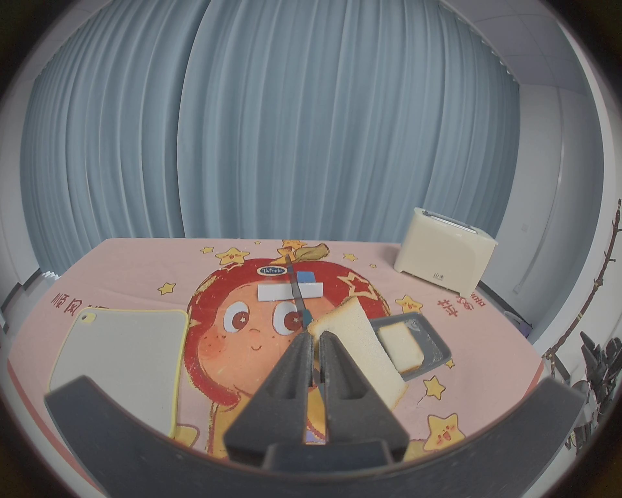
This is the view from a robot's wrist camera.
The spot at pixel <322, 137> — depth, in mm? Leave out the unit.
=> 799
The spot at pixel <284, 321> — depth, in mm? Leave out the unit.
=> 248
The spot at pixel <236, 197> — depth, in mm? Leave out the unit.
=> 914
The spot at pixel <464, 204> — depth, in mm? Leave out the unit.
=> 1153
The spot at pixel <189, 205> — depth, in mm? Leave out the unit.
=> 812
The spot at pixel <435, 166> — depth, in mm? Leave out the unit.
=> 974
